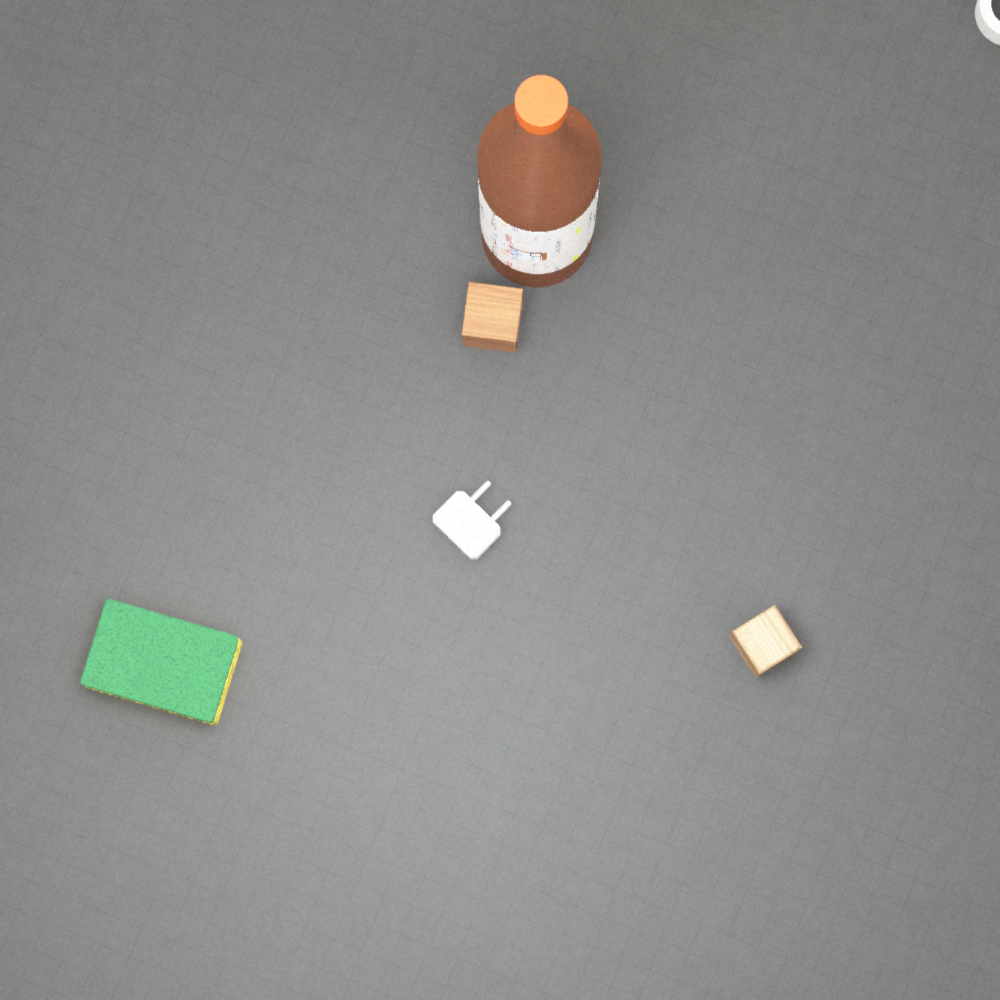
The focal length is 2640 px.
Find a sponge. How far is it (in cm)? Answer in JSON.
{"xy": [161, 662], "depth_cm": 172.5}
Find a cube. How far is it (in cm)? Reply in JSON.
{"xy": [765, 641], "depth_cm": 172.1}
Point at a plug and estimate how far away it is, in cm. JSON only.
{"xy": [469, 522], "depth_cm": 174.7}
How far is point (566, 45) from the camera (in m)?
1.815
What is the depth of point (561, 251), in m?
1.703
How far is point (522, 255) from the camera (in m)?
1.706
